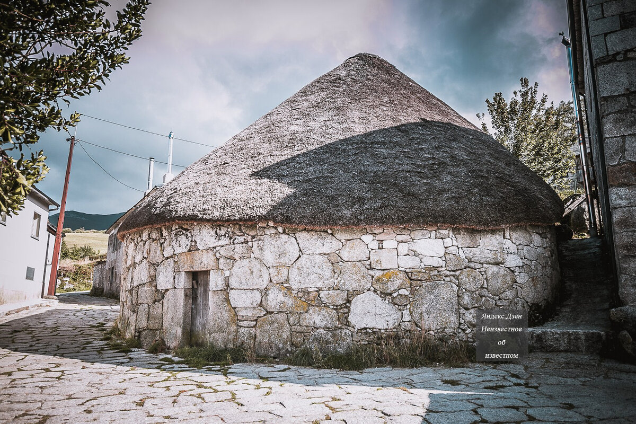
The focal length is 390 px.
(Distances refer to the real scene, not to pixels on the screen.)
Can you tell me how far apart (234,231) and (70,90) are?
2941 mm

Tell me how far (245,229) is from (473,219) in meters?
3.12

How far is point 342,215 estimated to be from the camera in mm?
5105

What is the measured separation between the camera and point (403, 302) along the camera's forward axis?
505 centimetres

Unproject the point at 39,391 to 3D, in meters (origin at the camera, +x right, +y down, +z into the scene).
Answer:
(-2.57, 1.66, 3.56)

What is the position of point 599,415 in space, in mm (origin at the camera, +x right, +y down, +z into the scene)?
(2018, 1460, 2764)

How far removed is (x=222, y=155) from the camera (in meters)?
7.10

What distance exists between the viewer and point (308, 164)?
610cm

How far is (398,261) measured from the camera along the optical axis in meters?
5.13

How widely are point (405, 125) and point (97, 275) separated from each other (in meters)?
17.9

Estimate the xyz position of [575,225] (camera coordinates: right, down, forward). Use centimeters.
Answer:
(647, 34, 967)

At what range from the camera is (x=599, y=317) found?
16.7 ft

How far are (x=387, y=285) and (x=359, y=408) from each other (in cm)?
216

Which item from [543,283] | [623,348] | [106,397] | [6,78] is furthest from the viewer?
[543,283]

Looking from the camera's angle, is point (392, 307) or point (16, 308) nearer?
point (392, 307)

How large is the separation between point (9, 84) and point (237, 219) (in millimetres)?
3225

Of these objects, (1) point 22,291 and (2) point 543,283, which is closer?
(2) point 543,283

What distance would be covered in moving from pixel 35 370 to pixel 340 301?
363cm

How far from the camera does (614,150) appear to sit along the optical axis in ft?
14.8

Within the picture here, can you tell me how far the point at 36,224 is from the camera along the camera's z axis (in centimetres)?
1412

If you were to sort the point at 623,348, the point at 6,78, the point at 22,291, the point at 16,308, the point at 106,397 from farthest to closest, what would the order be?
the point at 22,291
the point at 16,308
the point at 623,348
the point at 106,397
the point at 6,78

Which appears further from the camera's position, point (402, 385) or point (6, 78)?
point (402, 385)

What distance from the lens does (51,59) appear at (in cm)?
271
